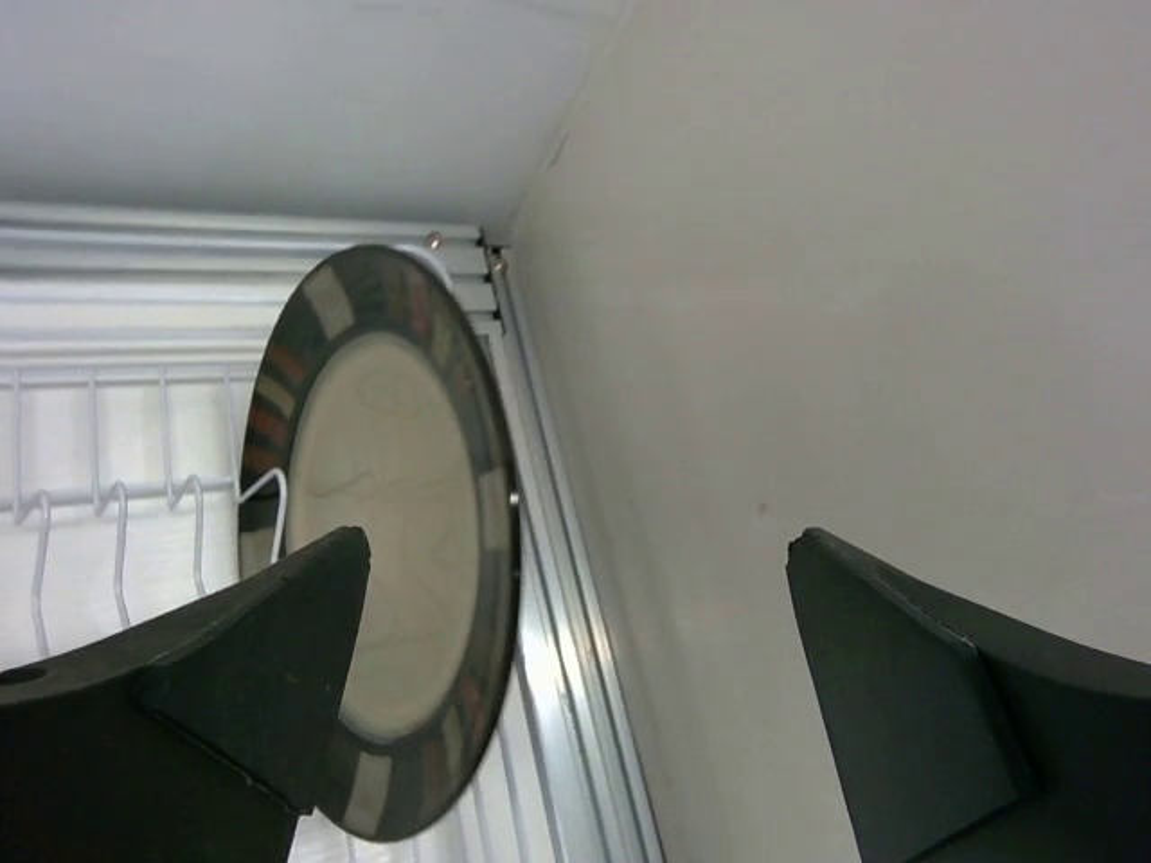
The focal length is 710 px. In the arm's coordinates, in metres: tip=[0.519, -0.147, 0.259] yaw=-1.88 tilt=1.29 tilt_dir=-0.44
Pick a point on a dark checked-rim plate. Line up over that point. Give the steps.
Dark checked-rim plate: pixel (378, 412)
Spot straight below the gripper: (448, 615)
Error right in the picture ~ -0.027 m
Error up in the picture ~ 0.081 m
Picture right, in the arm's axes = (cos(yaw), sin(yaw)) = (cos(-1.88), sin(-1.88)) = (-0.304, -0.953)
Picture up, in the arm's axes = (-sin(yaw), cos(yaw)) = (0.953, -0.304)
Move = error right * picture right + error up * picture up = -0.027 * (-0.304, -0.953) + 0.081 * (0.953, -0.304) = (0.085, 0.001) m
Goal = tip + move = (0.519, -0.147) + (0.085, 0.001) = (0.604, -0.146) m
Length of the move = sqrt(0.085**2 + 0.001**2) = 0.085 m
Lined up before moving (within 0.02 m)? 0.085 >= 0.02, so no
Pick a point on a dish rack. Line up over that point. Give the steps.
Dish rack: pixel (137, 319)
Spot straight below the gripper: (448, 615)
Error right in the picture ~ -0.143 m
Error up in the picture ~ 0.174 m
Picture right, in the arm's axes = (cos(yaw), sin(yaw)) = (cos(-1.88), sin(-1.88)) = (-0.304, -0.953)
Picture up, in the arm's axes = (-sin(yaw), cos(yaw)) = (0.953, -0.304)
Move = error right * picture right + error up * picture up = -0.143 * (-0.304, -0.953) + 0.174 * (0.953, -0.304) = (0.209, 0.083) m
Goal = tip + move = (0.519, -0.147) + (0.209, 0.083) = (0.728, -0.064) m
Length of the move = sqrt(0.209**2 + 0.083**2) = 0.225 m
Lined up before moving (within 0.02 m)? 0.225 >= 0.02, so no
